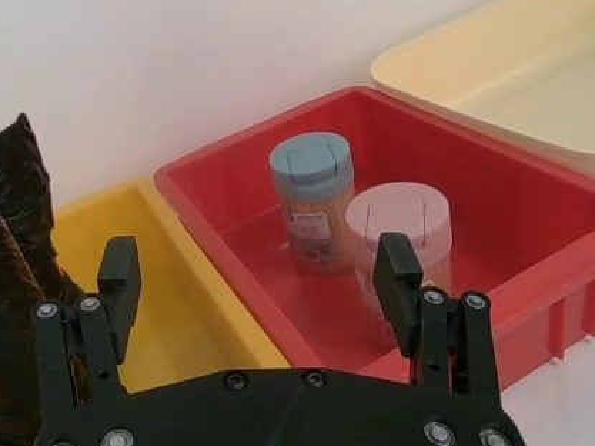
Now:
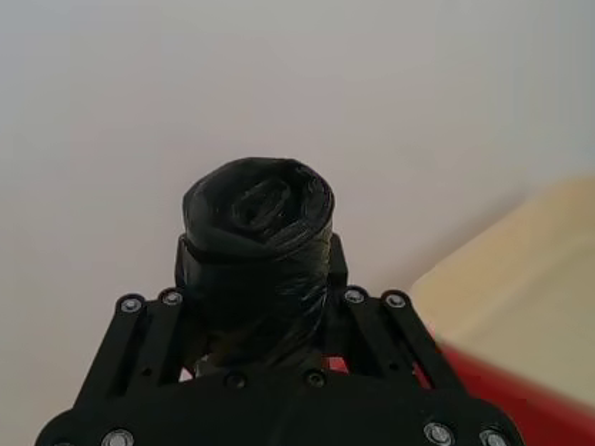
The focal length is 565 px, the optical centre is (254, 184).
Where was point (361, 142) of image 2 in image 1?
out of view
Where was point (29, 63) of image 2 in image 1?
out of view
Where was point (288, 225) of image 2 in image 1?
moved
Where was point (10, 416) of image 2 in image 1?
out of view
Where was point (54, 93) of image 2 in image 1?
out of view
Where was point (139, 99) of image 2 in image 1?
out of view
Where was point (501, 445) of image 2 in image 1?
on the gripper
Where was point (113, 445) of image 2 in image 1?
on the gripper
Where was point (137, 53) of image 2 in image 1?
out of view
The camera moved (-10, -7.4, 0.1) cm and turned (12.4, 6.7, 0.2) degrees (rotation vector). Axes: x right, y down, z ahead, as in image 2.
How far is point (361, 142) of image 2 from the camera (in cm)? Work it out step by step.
Same point in image 1: out of view, so can't triangulate
Depth by eye ≈ 44.9 cm
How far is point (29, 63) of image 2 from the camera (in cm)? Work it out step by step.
Same point in image 1: out of view, so can't triangulate
Depth by eye ≈ 29.3 cm
